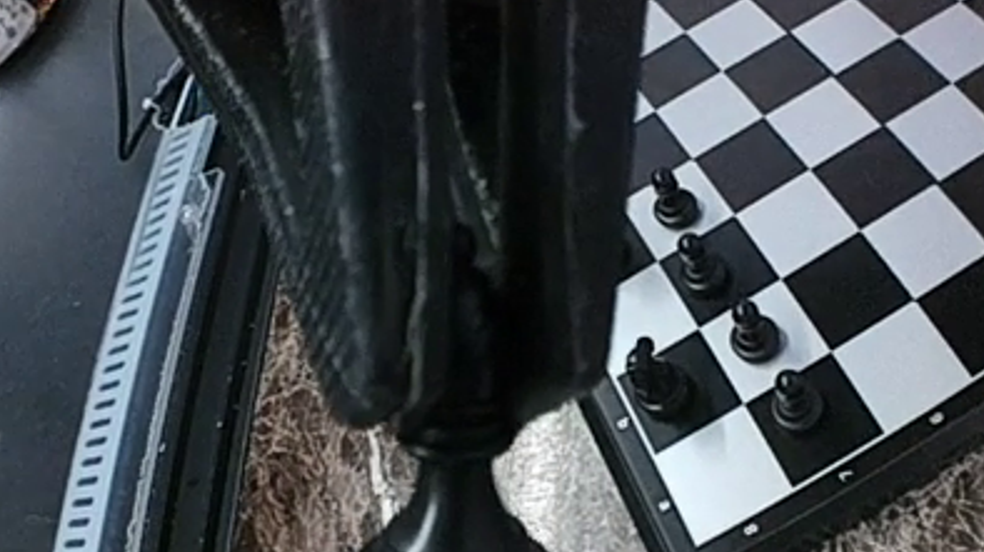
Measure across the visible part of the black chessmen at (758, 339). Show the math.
Actual size ≈ 1.9 cm
Endpoints: (732, 314), (775, 356)
Apparent size = √((775 - 732)² + (356 - 314)²) = 60 px
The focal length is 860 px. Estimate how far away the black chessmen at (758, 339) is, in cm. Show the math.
Distance from the camera = focal length · actual size / apparent size = 860 · 1.9 / 60 = 27.2 cm
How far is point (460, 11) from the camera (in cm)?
6.2
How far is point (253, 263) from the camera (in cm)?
41.5
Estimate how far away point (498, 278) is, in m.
0.063
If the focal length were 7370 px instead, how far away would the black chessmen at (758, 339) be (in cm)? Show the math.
Distance from the camera = focal length · actual size / apparent size = 7370 · 1.9 / 60 = 233.4 cm
